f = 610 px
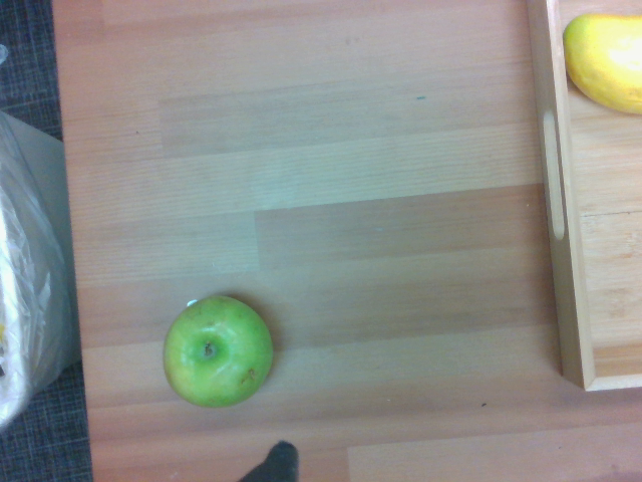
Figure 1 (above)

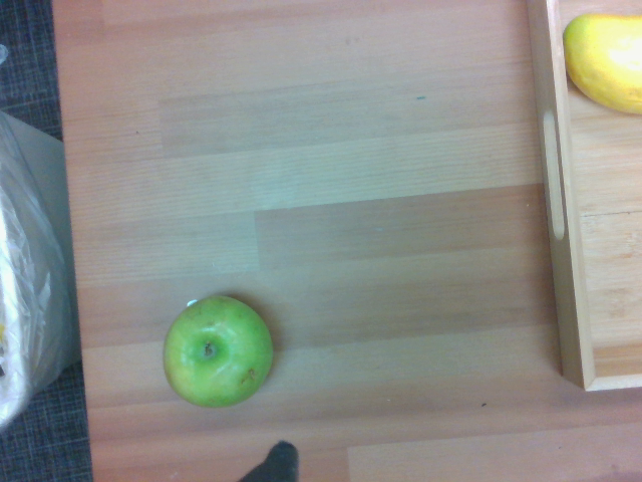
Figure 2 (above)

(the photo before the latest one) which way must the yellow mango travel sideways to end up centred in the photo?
left
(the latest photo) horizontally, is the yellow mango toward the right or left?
right
